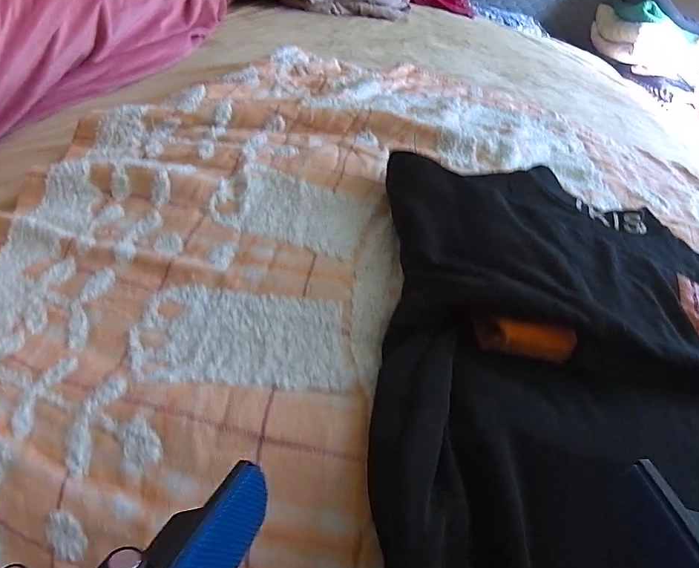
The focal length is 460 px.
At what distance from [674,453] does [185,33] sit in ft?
2.442

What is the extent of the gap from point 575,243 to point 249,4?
1038 mm

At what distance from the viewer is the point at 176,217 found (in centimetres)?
28.4

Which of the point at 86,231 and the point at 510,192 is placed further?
the point at 510,192

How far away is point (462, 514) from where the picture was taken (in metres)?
0.150

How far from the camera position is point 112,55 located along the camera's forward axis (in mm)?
470

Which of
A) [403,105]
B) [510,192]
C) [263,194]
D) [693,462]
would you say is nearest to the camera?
[693,462]

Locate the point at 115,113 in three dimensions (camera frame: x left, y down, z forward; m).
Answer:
(0.200, -0.145, 0.329)

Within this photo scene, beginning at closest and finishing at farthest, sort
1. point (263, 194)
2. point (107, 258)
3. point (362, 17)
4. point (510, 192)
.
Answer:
1. point (107, 258)
2. point (263, 194)
3. point (510, 192)
4. point (362, 17)

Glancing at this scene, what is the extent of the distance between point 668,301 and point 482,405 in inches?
7.95

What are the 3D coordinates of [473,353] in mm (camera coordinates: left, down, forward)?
(-60, 34, 217)

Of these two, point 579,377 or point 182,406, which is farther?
point 579,377

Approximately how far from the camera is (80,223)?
270mm

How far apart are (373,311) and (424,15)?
1.306 meters

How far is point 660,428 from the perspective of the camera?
19.4 cm

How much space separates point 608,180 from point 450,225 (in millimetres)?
321

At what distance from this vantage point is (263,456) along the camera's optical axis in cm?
16.9

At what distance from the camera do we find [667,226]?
382mm

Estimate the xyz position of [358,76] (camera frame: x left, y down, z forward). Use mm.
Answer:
(-1, -260, 536)

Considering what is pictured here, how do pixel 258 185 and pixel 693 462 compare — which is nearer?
pixel 693 462

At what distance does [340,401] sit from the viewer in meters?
0.197

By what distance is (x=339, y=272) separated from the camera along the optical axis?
0.268 meters

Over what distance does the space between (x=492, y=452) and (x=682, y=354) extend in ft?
0.510
